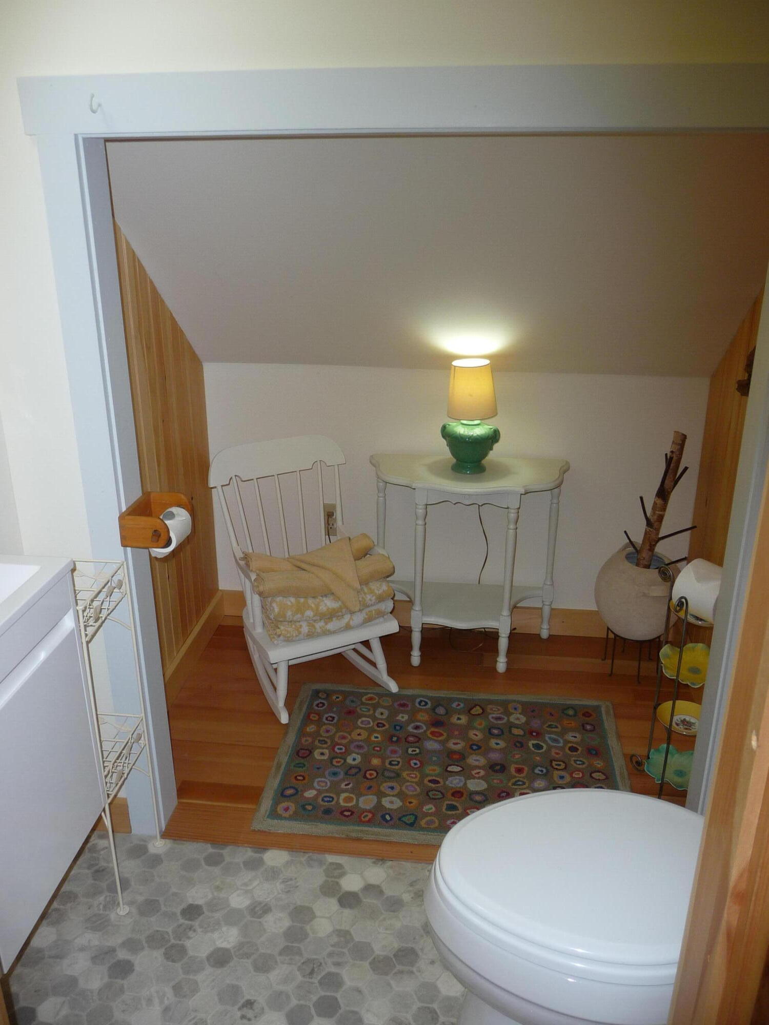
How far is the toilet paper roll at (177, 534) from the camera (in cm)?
174.2
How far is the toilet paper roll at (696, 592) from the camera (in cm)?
194.2
